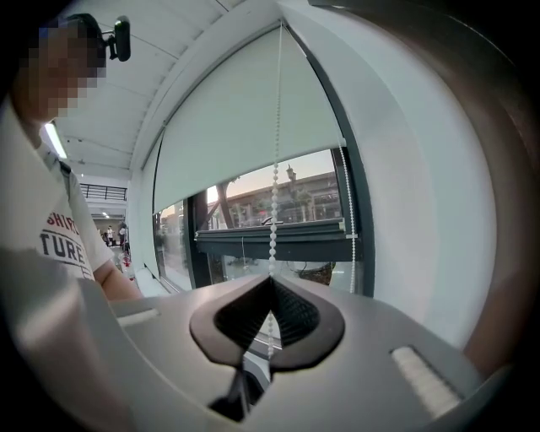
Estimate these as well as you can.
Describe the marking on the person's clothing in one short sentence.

The white shirt has printed capital lettering in red and dark colours.

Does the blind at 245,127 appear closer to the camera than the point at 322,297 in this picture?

Nope

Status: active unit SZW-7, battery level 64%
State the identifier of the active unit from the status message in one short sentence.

The active unit is SZW-7.

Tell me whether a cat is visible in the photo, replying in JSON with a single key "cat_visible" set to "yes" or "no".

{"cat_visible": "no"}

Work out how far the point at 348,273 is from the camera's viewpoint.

15.6 inches

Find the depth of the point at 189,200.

27.4 inches

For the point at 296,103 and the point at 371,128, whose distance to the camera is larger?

The point at 296,103

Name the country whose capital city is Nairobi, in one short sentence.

Nairobi is the capital of Kenya.

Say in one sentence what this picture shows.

A gripper with dark fingertips is held up near a beaded cord in front of a window, with a person in a white shirt standing at the left.

